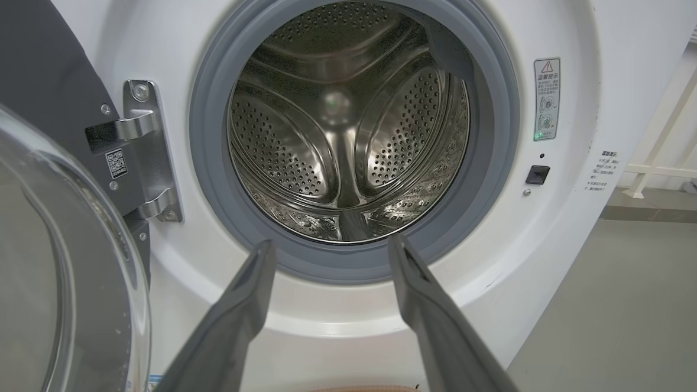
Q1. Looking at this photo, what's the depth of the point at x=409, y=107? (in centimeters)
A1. 52.0

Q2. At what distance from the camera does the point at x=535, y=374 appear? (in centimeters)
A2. 55.6

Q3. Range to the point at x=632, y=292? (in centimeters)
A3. 80.4

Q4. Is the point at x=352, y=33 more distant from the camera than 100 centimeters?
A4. no

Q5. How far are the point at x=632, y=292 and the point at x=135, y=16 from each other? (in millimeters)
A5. 1205

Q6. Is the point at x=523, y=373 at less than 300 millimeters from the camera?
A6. no

